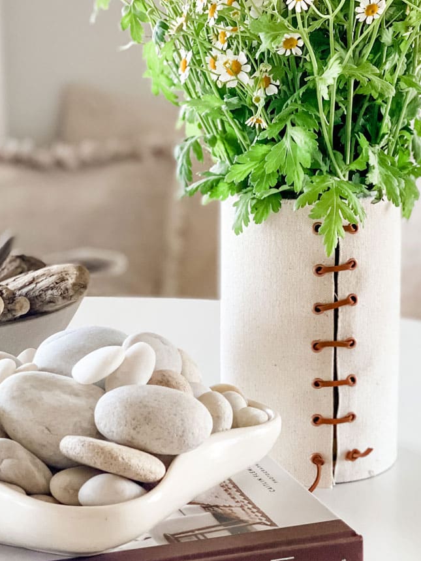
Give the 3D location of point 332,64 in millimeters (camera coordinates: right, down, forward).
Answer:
(78, -138, 677)

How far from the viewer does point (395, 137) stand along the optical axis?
2.48 ft

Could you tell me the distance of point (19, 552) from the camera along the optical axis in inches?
21.7

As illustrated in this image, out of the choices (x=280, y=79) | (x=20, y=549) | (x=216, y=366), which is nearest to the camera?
(x=20, y=549)

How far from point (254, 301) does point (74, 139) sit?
6.37 ft

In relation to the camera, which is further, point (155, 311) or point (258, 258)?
point (155, 311)

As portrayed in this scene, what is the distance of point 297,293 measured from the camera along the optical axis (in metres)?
0.77

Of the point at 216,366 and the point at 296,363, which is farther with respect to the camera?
the point at 216,366

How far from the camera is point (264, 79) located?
2.29ft

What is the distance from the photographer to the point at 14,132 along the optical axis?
2705 millimetres

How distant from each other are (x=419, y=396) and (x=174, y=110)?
71.9 inches

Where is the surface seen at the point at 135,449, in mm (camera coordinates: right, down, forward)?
(-38, 85, 545)

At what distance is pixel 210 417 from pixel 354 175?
0.84ft

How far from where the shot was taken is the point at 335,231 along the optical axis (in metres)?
0.72

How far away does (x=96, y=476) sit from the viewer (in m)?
0.54

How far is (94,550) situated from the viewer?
1.73ft

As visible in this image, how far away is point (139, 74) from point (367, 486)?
7.30ft

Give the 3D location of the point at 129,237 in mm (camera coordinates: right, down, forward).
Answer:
(-183, -99, 2439)

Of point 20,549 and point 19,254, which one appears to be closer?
point 20,549

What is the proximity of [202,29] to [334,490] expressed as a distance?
1.15ft

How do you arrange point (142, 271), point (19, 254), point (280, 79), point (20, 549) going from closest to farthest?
1. point (20, 549)
2. point (280, 79)
3. point (19, 254)
4. point (142, 271)

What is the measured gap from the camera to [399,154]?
0.77m

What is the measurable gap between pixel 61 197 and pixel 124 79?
0.59 meters
